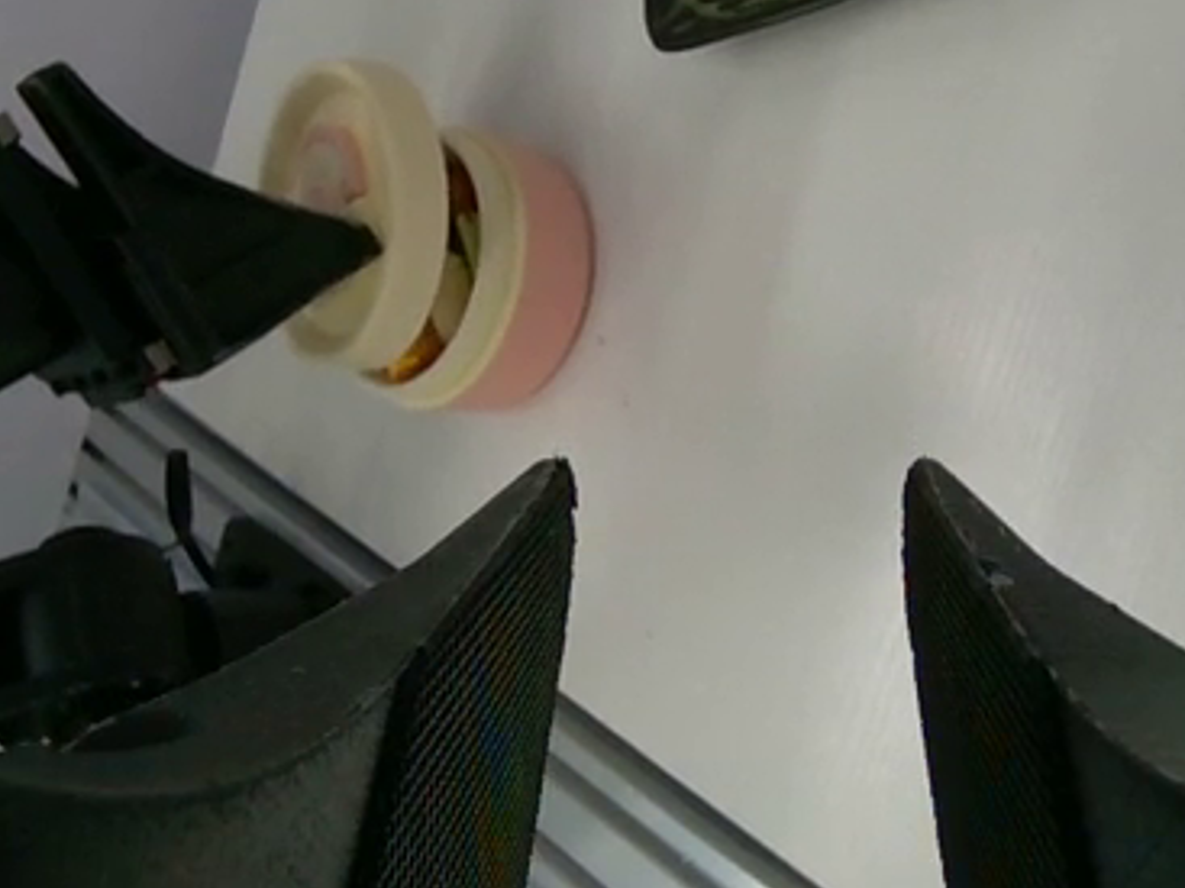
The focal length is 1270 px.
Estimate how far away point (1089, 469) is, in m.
0.366
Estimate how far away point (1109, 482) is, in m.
0.362
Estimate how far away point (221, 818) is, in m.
0.049
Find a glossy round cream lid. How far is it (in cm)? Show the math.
Pixel: (350, 150)
Endpoints: (353, 62), (353, 366)
Apparent size = 366 - 62 = 304 px
Actual size: about 10.9 cm
Depth = focal length * actual size / apparent size = 1270 * 10.9 / 304 = 45.5 cm
